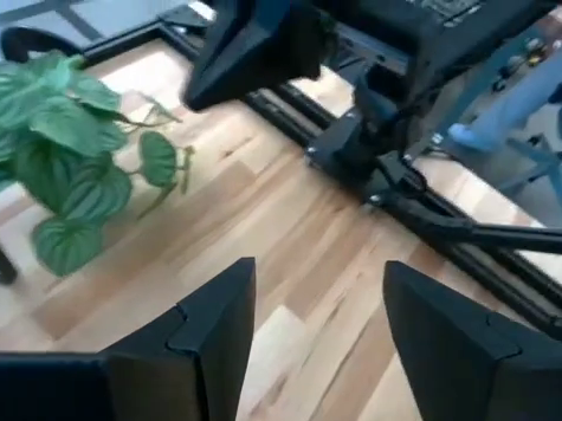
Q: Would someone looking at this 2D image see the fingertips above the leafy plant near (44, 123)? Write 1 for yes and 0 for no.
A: 0
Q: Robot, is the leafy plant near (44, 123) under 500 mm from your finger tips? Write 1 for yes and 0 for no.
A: 1
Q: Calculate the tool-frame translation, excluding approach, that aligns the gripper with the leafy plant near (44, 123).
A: left by 202 mm; up by 22 mm
